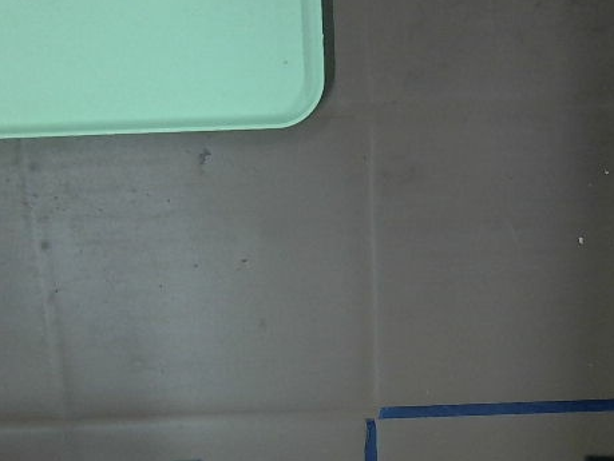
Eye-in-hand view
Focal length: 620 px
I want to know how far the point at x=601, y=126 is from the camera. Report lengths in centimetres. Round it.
About 44 centimetres from the camera.
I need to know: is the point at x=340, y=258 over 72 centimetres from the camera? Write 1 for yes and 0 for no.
0
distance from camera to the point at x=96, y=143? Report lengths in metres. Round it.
That's 0.46 metres.
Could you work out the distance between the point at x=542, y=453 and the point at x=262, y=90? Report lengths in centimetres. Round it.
My estimate is 36 centimetres.
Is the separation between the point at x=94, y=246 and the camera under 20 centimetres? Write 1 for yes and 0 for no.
0
